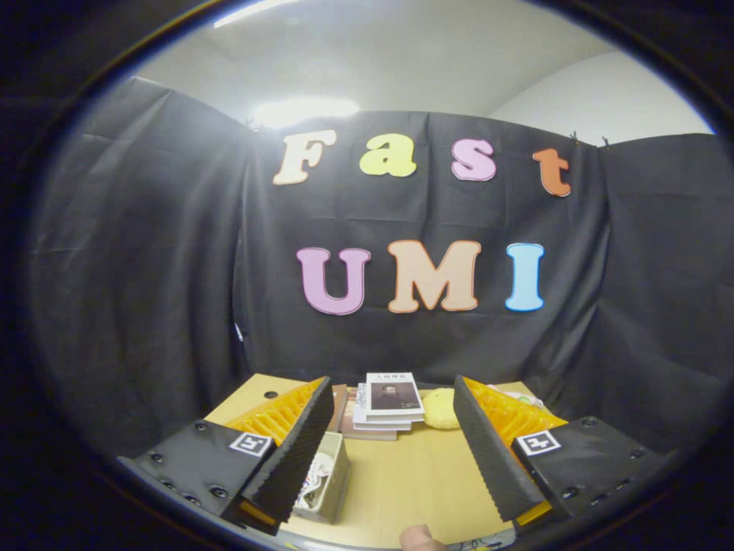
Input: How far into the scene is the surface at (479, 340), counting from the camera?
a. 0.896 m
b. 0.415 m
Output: a. 0.896 m
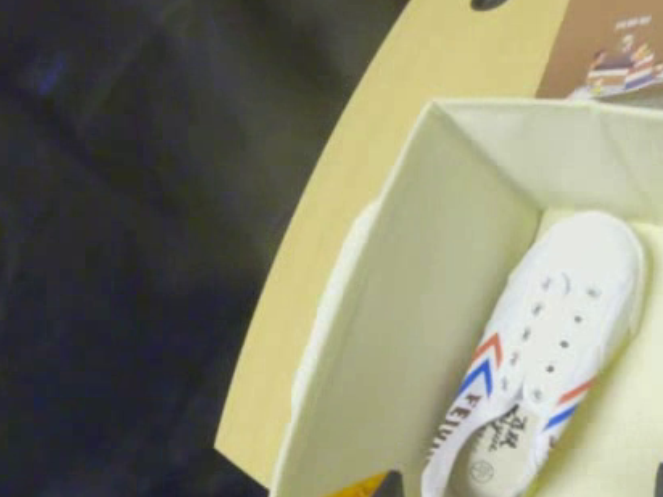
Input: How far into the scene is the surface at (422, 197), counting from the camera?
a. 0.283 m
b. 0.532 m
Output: a. 0.283 m
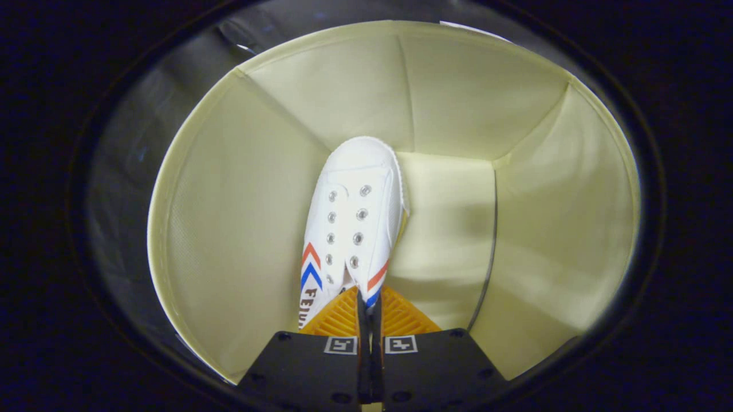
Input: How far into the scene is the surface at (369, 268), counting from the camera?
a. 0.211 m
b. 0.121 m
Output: b. 0.121 m
